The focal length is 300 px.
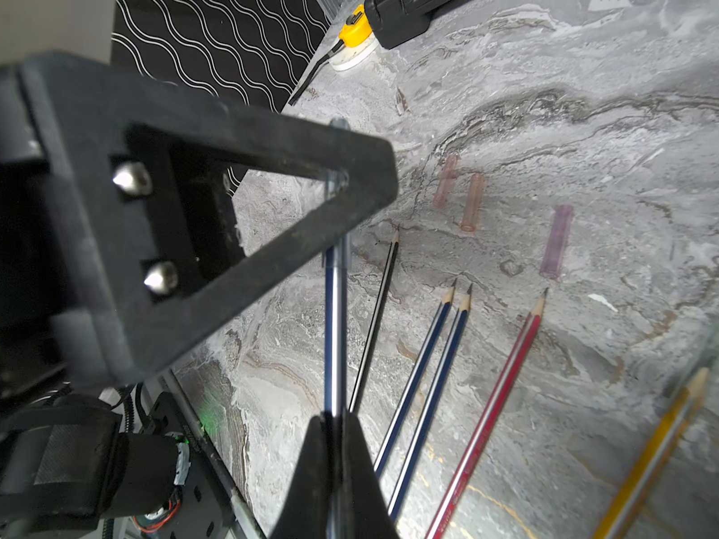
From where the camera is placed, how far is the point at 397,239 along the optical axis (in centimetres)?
27.8

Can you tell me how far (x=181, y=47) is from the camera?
48.1 centimetres

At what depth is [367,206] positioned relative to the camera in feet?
0.302

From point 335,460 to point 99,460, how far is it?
0.272 metres

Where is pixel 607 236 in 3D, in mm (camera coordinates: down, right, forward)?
(-19, 150, 192)

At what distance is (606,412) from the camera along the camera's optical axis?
6.34 inches

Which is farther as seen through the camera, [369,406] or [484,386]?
[369,406]

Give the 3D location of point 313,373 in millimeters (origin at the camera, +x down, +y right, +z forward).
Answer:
(86, -42, 270)

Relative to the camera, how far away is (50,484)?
7.87 inches

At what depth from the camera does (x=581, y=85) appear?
24.4 cm

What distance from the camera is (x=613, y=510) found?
0.146m

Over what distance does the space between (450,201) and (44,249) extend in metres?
0.257

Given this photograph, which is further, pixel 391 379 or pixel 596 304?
pixel 391 379

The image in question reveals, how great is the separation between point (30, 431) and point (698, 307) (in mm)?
425

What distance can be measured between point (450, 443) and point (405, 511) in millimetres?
48

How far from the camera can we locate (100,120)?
5.8 centimetres

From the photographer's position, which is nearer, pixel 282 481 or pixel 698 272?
pixel 698 272

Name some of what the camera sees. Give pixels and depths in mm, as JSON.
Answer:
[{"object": "dark blue pencil", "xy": [334, 327], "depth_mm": 99}, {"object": "loose caps", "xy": [556, 242], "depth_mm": 205}, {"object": "stripped pencils", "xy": [419, 373], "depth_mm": 215}]
